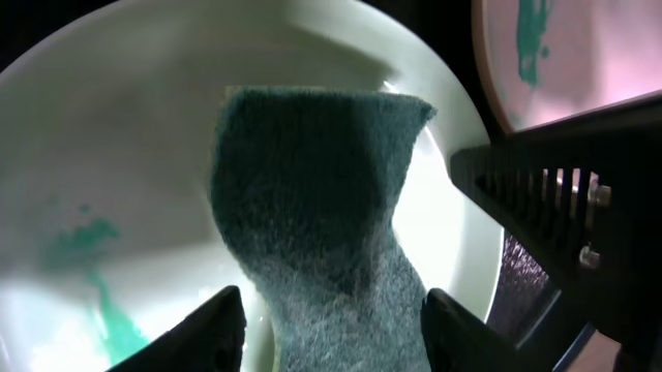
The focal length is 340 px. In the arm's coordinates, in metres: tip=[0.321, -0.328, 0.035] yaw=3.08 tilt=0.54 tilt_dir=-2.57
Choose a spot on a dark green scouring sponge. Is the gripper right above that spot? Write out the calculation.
Dark green scouring sponge: at (309, 196)
Spot straight below the gripper: (327, 302)
Gap right in the image ≈ -0.005 m
Gap up in the image ≈ 0.031 m
Image right, in the arm's axes = (cos(yaw), sin(yaw)) = (cos(3.08), sin(3.08)) = (-0.998, 0.062)
Image up, in the arm's axes = (-sin(yaw), cos(yaw)) = (-0.062, -0.998)
Move = gap right × image right + gap up × image up = -0.005 × (-0.998, 0.062) + 0.031 × (-0.062, -0.998) = (0.003, -0.031) m
Goal = tip + move = (0.321, -0.328) + (0.003, -0.031) = (0.324, -0.359) m
Distance to move = √(0.003² + (-0.031)²) = 0.031 m
Lined up (within 0.02 m)? 0.031 ≥ 0.02, so no
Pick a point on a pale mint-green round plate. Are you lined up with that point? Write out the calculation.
Pale mint-green round plate: at (114, 134)
Spot straight below the gripper: (327, 302)
Gap right in the image ≈ -0.053 m
Gap up in the image ≈ 0.048 m
Image right, in the arm's axes = (cos(yaw), sin(yaw)) = (cos(3.08), sin(3.08)) = (-0.998, 0.062)
Image up, in the arm's axes = (-sin(yaw), cos(yaw)) = (-0.062, -0.998)
Move = gap right × image right + gap up × image up = -0.053 × (-0.998, 0.062) + 0.048 × (-0.062, -0.998) = (0.050, -0.051) m
Goal = tip + move = (0.321, -0.328) + (0.050, -0.051) = (0.371, -0.379) m
Distance to move = √(0.050² + (-0.051)²) = 0.071 m
Lined up (within 0.02 m)? 0.071 ≥ 0.02, so no
